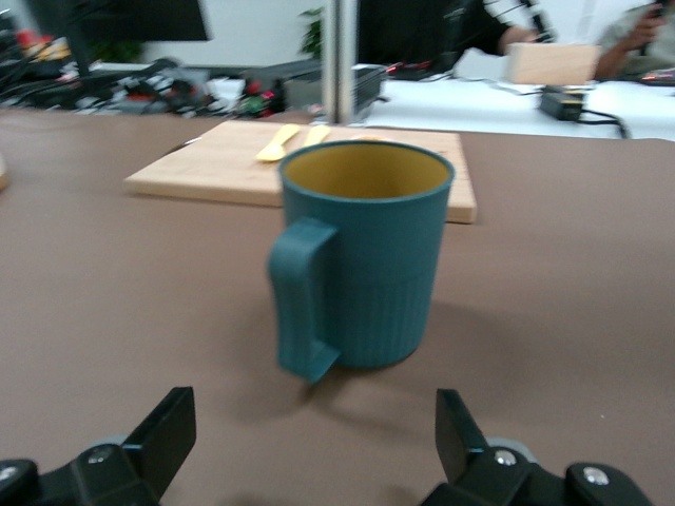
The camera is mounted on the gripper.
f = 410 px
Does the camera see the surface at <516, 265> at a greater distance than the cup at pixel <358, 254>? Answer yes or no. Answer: Yes.
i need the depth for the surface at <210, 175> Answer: 40.2 cm.
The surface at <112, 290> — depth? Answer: 26.8 cm.
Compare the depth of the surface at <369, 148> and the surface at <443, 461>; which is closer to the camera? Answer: The surface at <443, 461>.
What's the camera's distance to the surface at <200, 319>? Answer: 24.4 cm.
